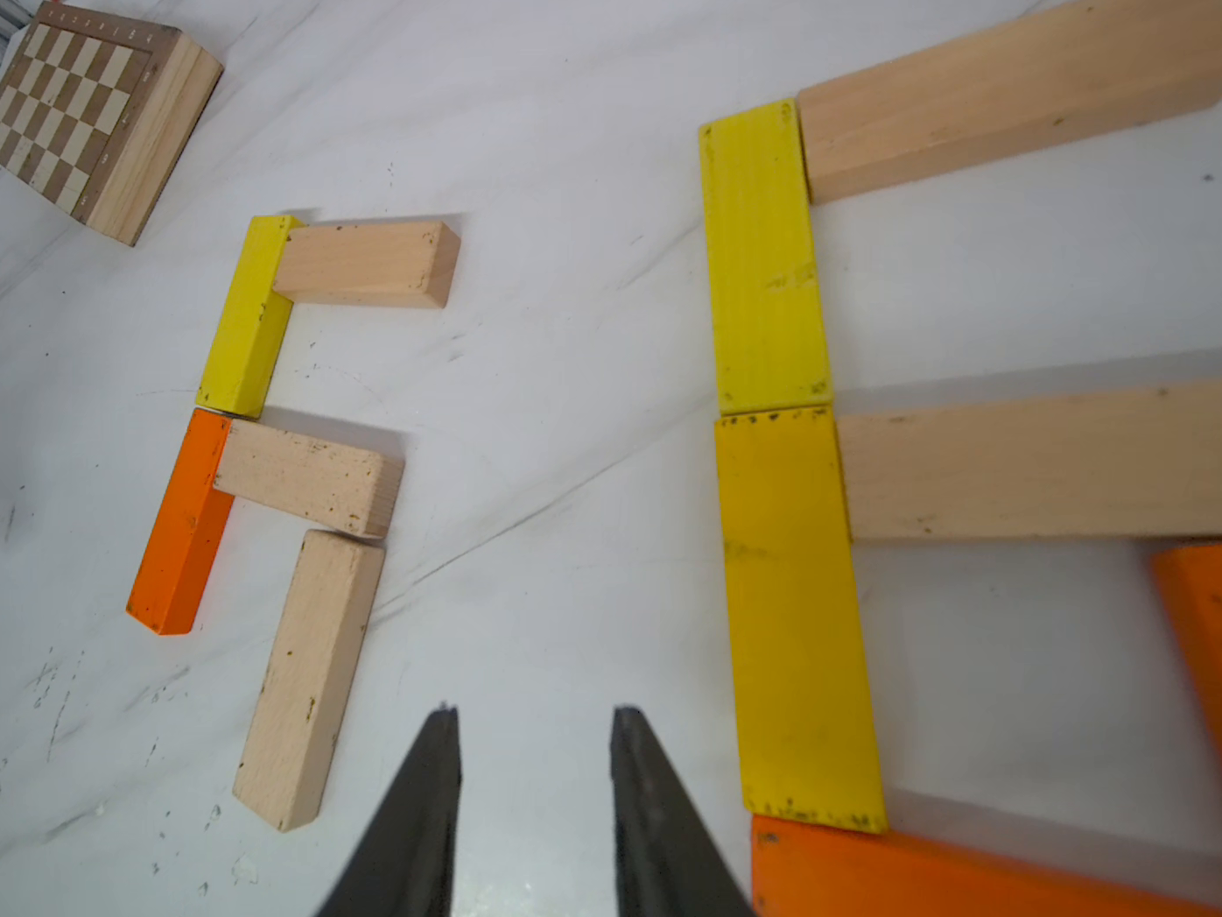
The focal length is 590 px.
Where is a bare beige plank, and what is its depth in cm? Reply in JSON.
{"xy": [277, 786], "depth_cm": 19.9}
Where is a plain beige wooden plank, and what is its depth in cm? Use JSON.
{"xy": [1128, 56], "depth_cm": 14.1}
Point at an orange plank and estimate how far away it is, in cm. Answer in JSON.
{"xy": [889, 896], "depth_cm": 12.4}
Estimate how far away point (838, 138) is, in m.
0.17
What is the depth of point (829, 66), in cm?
18.9
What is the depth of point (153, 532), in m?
0.26
